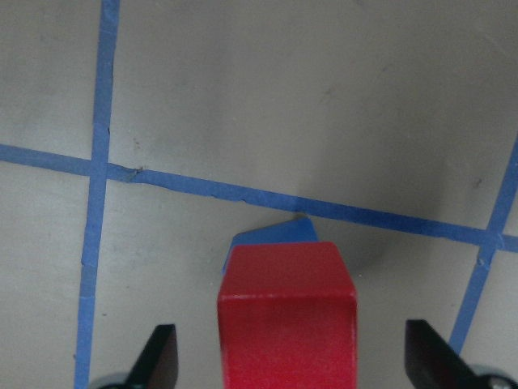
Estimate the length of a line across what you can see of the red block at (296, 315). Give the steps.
True size ≈ 4.7 cm
Opposite edges: (218, 315), (355, 315)
Size in the image = 355 − 218 = 137 px
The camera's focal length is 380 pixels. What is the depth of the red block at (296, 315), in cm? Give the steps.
Depth = focal length × true size ÷ size in the image = 380 × 4.7 ÷ 137 = 13.0 cm
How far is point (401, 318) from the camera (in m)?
0.24
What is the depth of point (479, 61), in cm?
20.1
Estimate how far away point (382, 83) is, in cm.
20.6
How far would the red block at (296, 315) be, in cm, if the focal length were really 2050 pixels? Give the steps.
Depth = focal length × true size ÷ size in the image = 2050 × 4.7 ÷ 137 = 70.3 cm
